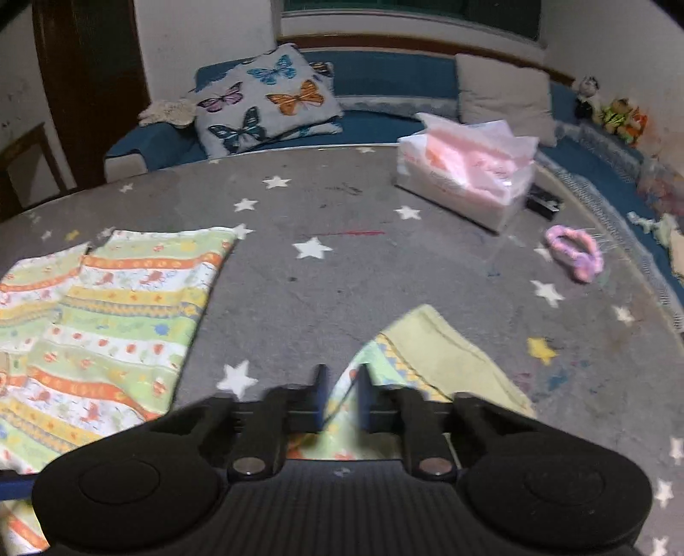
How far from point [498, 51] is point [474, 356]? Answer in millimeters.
My estimate is 2564mm.
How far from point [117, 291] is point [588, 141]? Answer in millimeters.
My estimate is 2209mm.
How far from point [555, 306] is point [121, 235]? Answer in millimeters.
My estimate is 491mm.
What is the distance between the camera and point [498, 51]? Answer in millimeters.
The camera is 1613mm from point [498, 51].
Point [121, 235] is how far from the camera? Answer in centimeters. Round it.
It's roughly 34cm from the lens.
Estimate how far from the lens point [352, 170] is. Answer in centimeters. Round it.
42cm from the camera.
